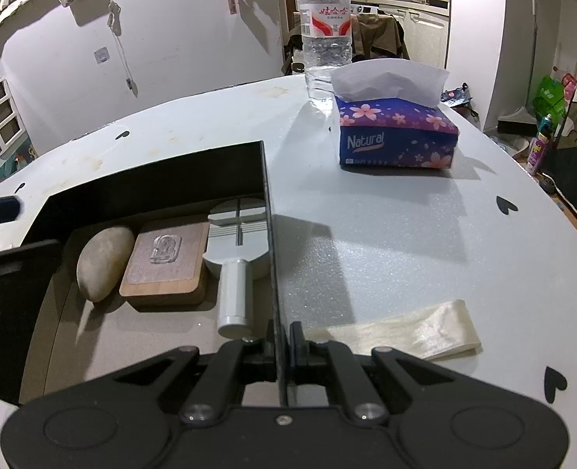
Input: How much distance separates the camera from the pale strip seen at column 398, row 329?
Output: 15.6 centimetres
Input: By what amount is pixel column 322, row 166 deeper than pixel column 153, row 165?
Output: 8.9 centimetres
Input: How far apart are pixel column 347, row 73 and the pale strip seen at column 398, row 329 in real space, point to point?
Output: 21.6 centimetres
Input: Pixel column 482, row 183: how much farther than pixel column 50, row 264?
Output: 6.8 centimetres
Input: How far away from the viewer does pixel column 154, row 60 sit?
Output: 82.8 centimetres
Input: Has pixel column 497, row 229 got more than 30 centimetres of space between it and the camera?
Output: no
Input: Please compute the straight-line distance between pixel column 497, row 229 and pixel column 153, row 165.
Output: 27.9 centimetres
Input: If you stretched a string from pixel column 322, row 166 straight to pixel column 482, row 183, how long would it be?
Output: 16.7 centimetres
